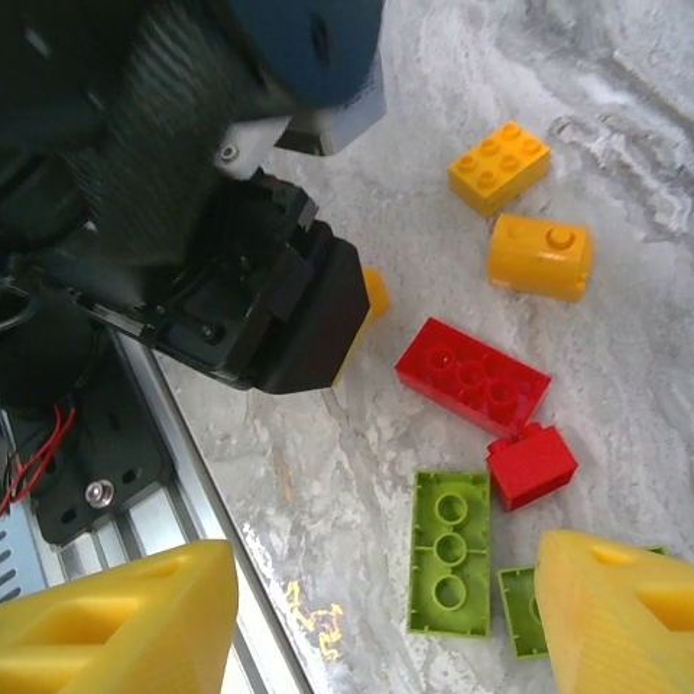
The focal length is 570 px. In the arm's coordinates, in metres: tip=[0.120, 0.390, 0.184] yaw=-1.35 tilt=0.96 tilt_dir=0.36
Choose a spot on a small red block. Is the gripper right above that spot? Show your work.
Small red block: pixel (537, 466)
Going straight down, the gripper lands at: (458, 616)
Offset right in the picture ≈ 0.038 m
Offset up in the picture ≈ 0.053 m
Picture right, in the arm's axes = (cos(yaw), sin(yaw)) = (cos(-1.35), sin(-1.35)) = (0.219, -0.976)
Picture up, in the arm's axes = (-sin(yaw), cos(yaw)) = (0.976, 0.219)
Move = offset right × picture right + offset up × picture up = 0.038 × (0.219, -0.976) + 0.053 × (0.976, 0.219) = (0.060, -0.025) m
Target = tip + move = (0.120, 0.390) + (0.060, -0.025) = (0.180, 0.365) m
Length of the move = √(0.060² + (-0.025)²) = 0.065 m
Lined up (within 0.02 m)? 0.065 ≥ 0.02, so no
